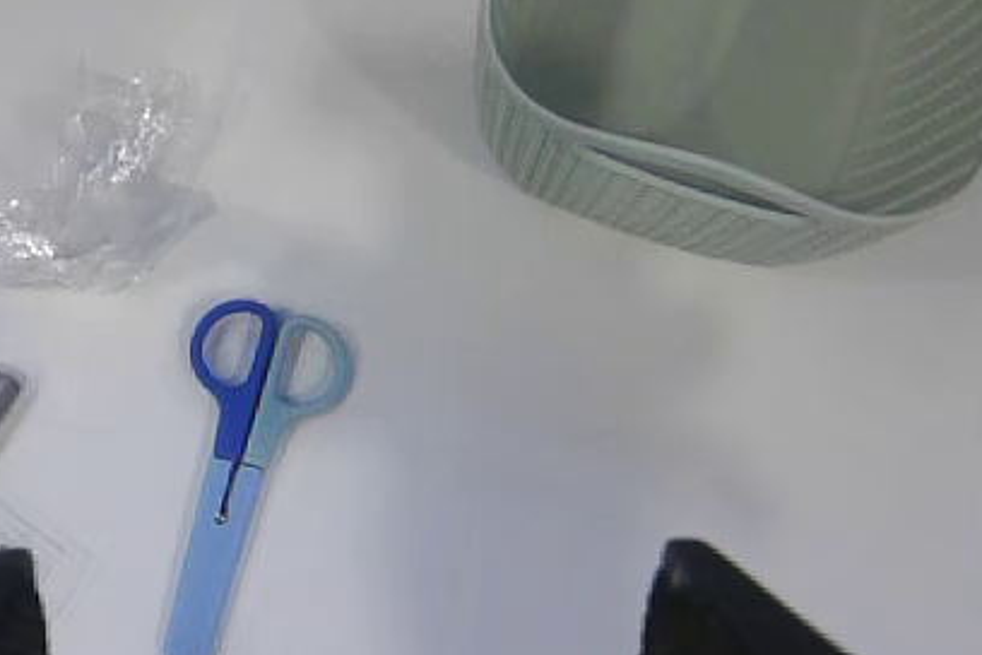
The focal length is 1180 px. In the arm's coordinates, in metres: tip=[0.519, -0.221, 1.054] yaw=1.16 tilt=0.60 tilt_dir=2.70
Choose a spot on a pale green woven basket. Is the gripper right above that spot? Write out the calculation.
Pale green woven basket: pixel (781, 15)
Going straight down, the gripper lands at: (305, 547)
Error right in the picture ~ 0.175 m
Error up in the picture ~ 0.192 m
Picture right, in the arm's axes = (cos(yaw), sin(yaw)) = (cos(1.16), sin(1.16)) = (0.399, 0.917)
Picture up, in the arm's axes = (-sin(yaw), cos(yaw)) = (-0.917, 0.399)
Move = error right * picture right + error up * picture up = 0.175 * (0.399, 0.917) + 0.192 * (-0.917, 0.399) = (-0.106, 0.237) m
Target = tip + move = (0.519, -0.221) + (-0.106, 0.237) = (0.413, 0.016) m
Length of the move = sqrt((-0.106)**2 + 0.237**2) = 0.260 m
Lined up (within 0.02 m)? 0.260 >= 0.02, so no
